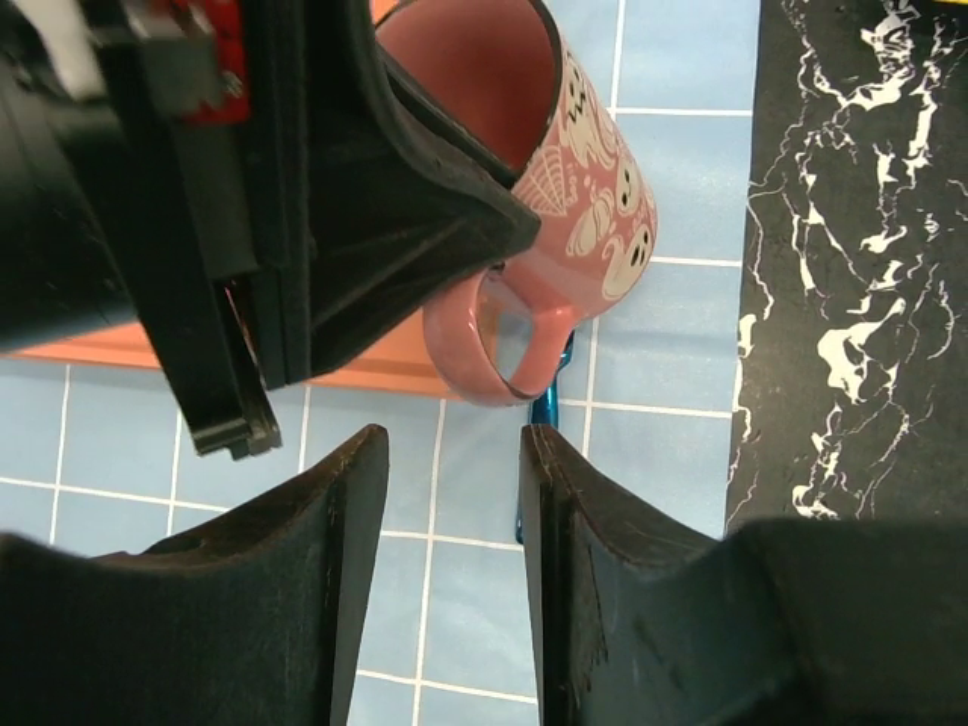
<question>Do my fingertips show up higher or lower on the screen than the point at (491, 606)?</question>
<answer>higher</answer>
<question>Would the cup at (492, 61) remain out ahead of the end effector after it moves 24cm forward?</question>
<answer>no</answer>
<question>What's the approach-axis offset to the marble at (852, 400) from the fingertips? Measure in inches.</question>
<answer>3.8in</answer>
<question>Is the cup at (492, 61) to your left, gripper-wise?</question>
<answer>no</answer>
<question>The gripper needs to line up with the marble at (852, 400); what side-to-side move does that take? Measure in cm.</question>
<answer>right by 19.9cm</answer>
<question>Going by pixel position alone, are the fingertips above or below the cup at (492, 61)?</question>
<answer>below</answer>
